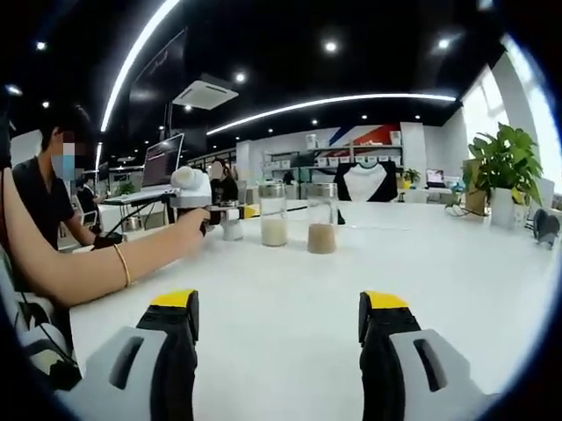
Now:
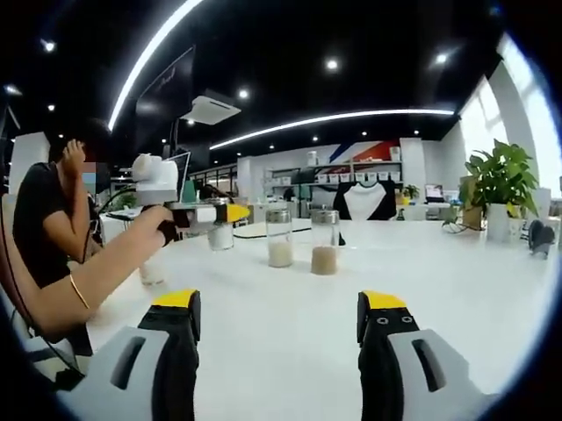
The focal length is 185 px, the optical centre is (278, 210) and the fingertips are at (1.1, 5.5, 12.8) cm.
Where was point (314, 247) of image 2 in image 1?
[311, 225]
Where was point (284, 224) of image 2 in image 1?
[278, 199]
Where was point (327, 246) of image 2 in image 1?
[325, 223]
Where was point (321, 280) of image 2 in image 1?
[319, 259]
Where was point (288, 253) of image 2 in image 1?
[283, 231]
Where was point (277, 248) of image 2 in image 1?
[270, 226]
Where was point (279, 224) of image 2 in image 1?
[272, 199]
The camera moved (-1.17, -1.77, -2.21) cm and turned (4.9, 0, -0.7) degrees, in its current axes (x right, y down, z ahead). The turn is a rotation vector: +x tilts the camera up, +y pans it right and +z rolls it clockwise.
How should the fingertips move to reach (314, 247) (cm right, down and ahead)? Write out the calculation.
Same point in image 1: (311, 225)
Lens distortion: small
Without the rotation = (311, 225) rotated by (-4.9, 0, 0.7) degrees = (311, 241)
Disparity in y = 241 - 247 = -6 px, too small to triangulate
Estimated depth ≈ 34.6 cm
Right of the camera ≈ 6.9 cm
Down from the camera ≈ 7.2 cm
Offset = (right, down, depth) - fingertips = (6.9, 7.2, 34.6) - (1.1, 5.5, 12.8) = (5.8, 1.7, 21.8) cm
Between the fingers? no
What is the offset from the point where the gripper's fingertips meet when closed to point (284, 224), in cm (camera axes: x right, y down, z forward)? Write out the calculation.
Same point in image 1: (278, 199)
Lens distortion: small
Without the rotation = (278, 199) rotated by (-4.9, 0, 0.7) degrees = (278, 215)
Disparity in y = 215 - 224 = -9 px, too small to triangulate
Estimated depth ≈ 37.9 cm
Right of the camera = (x - centre x) * depth / focal length = (284 - 278) * 37.9 / 185 = 1.2 cm
Down from the camera = (y - centre y) * depth / focal length = (224 - 210) * 37.9 / 185 = 2.9 cm
Offset = (right, down, depth) - fingertips = (1.2, 2.9, 37.9) - (1.1, 5.5, 12.8) = (0.1, -2.6, 25.1) cm
Between the fingers? no
